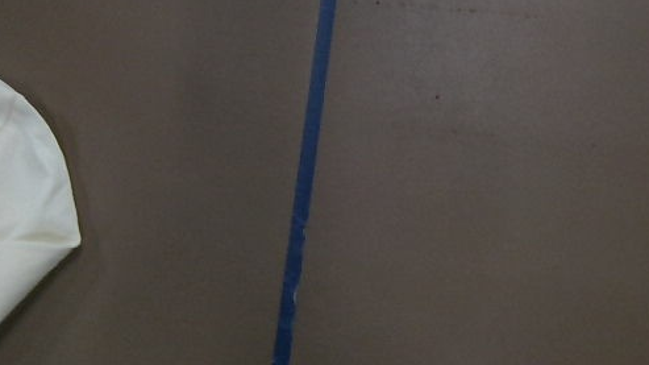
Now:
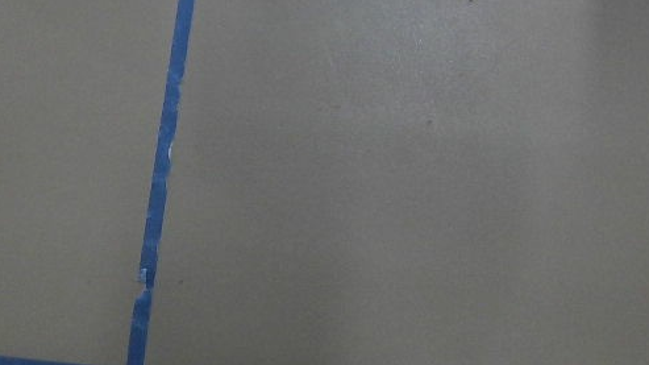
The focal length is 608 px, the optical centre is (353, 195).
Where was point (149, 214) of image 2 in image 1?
[275, 359]
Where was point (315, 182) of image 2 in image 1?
[439, 329]
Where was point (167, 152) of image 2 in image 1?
[292, 297]
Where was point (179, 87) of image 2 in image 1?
[303, 231]
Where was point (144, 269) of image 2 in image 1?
out of view
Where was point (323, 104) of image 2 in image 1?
[446, 250]
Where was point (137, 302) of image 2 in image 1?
out of view
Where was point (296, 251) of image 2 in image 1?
out of view
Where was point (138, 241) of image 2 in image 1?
out of view
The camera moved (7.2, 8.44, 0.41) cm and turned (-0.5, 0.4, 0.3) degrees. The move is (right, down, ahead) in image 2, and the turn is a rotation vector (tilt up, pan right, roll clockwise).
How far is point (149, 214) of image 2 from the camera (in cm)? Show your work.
Match in image 1: (275, 359)
Lens distortion: small
Without the rotation = (275, 359) rotated by (0.5, -0.4, -0.3) degrees = (272, 354)
Disparity in y = 354 - 214 = 140 px
Pixels from centre = 354 - 195 = 159 px
Depth = (focal length · move down - pixels from centre · move ahead) / disparity = (608 · 8.44 - 159 · 0.41) / 140 = (5131.52 - 65.19) / 140 = 5066.33 / 140 = 36.2 cm
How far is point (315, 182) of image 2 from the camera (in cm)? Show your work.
Match in image 1: (439, 329)
Lens distortion: small
Without the rotation = (439, 329) rotated by (0.5, -0.4, -0.3) degrees = (435, 323)
Disparity in y = 323 - 182 = 141 px
Pixels from centre = 323 - 195 = 128 px
Depth = (focal length · move down - pixels from centre · move ahead) / disparity = (608 · 8.44 - 128 · 0.41) / 141 = (5131.52 - 52.48) / 141 = 5079.04 / 141 = 36.0 cm
